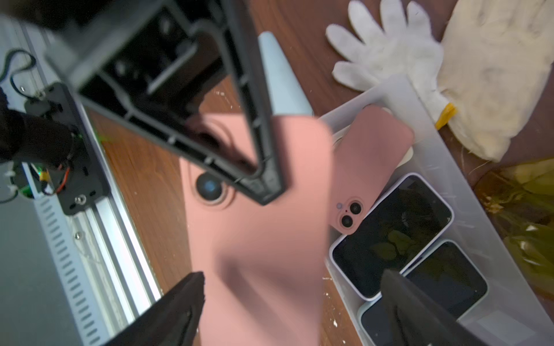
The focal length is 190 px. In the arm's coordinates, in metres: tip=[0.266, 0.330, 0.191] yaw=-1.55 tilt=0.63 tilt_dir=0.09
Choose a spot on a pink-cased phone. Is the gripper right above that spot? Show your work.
Pink-cased phone: pixel (258, 249)
Spot straight below the gripper: (283, 276)
Gap right in the picture ≈ -0.013 m
Gap up in the picture ≈ 0.014 m
Picture right, in the arm's axes = (cos(yaw), sin(yaw)) = (cos(-1.55), sin(-1.55)) = (0.021, -1.000)
Picture up, in the arm's axes = (-sin(yaw), cos(yaw)) = (1.000, 0.021)
Move = gap right × picture right + gap up × picture up = -0.013 × (0.021, -1.000) + 0.014 × (1.000, 0.021) = (0.014, 0.013) m
Target = tip + move = (0.266, 0.330) + (0.014, 0.013) = (0.280, 0.343) m
Distance to move = √(0.014² + 0.013²) = 0.019 m
Lined up (within 0.02 m)? 0.019 < 0.02, so yes
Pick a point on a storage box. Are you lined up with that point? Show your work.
Storage box: pixel (508, 320)
Spot straight below the gripper: (283, 276)
Gap right in the picture ≈ 0.245 m
Gap up in the picture ≈ -0.079 m
Picture right, in the arm's axes = (cos(yaw), sin(yaw)) = (cos(-1.55), sin(-1.55)) = (0.021, -1.000)
Picture up, in the arm's axes = (-sin(yaw), cos(yaw)) = (1.000, 0.021)
Move = gap right × picture right + gap up × picture up = 0.245 × (0.021, -1.000) + (-0.079) × (1.000, 0.021) = (-0.074, -0.247) m
Target = tip + move = (0.266, 0.330) + (-0.074, -0.247) = (0.192, 0.083) m
Distance to move = √((-0.074)² + (-0.247)²) = 0.258 m
Lined up (within 0.02 m)? 0.258 ≥ 0.02, so no
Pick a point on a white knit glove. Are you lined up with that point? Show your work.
White knit glove: pixel (499, 35)
Spot straight below the gripper: (283, 276)
Gap right in the picture ≈ 0.292 m
Gap up in the picture ≈ 0.258 m
Picture right, in the arm's axes = (cos(yaw), sin(yaw)) = (cos(-1.55), sin(-1.55)) = (0.021, -1.000)
Picture up, in the arm's axes = (-sin(yaw), cos(yaw)) = (1.000, 0.021)
Move = gap right × picture right + gap up × picture up = 0.292 × (0.021, -1.000) + 0.258 × (1.000, 0.021) = (0.264, -0.287) m
Target = tip + move = (0.266, 0.330) + (0.264, -0.287) = (0.530, 0.043) m
Distance to move = √(0.264² + (-0.287)²) = 0.390 m
Lined up (within 0.02 m)? 0.390 ≥ 0.02, so no
